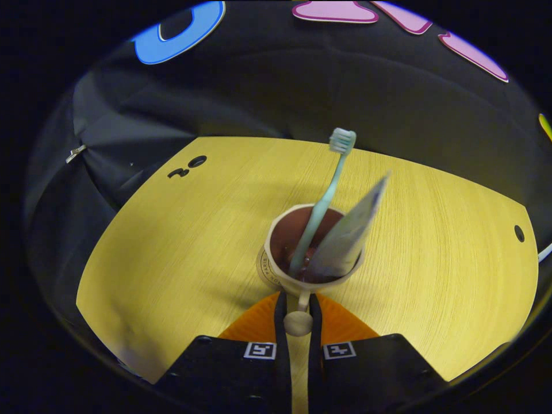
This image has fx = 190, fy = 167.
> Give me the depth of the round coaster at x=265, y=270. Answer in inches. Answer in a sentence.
The camera sees the round coaster at x=265, y=270 at a depth of 8.2 inches.
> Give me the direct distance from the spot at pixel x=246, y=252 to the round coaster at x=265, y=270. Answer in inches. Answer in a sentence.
distance from the spot at pixel x=246, y=252 to the round coaster at x=265, y=270 is roughly 1.5 inches
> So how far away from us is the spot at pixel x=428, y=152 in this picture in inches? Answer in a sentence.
The camera is separated from the spot at pixel x=428, y=152 by 9.9 inches.
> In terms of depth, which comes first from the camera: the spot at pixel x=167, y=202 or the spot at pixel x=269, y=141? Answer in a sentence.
Between the spot at pixel x=167, y=202 and the spot at pixel x=269, y=141, the one closer to the camera is the spot at pixel x=167, y=202.
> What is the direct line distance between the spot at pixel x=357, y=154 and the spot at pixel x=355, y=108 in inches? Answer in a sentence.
As the crow flies, the spot at pixel x=357, y=154 to the spot at pixel x=355, y=108 is 4.2 inches.
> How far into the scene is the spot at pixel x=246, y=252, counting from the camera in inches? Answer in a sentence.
By my estimate, the spot at pixel x=246, y=252 is 9.0 inches from the camera.
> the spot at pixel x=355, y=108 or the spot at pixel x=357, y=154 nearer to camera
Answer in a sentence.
Of the spot at pixel x=355, y=108 and the spot at pixel x=357, y=154, the camera is closer to the spot at pixel x=355, y=108.
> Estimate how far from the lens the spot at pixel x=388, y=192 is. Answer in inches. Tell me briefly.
The spot at pixel x=388, y=192 sits 9.9 inches from the camera.
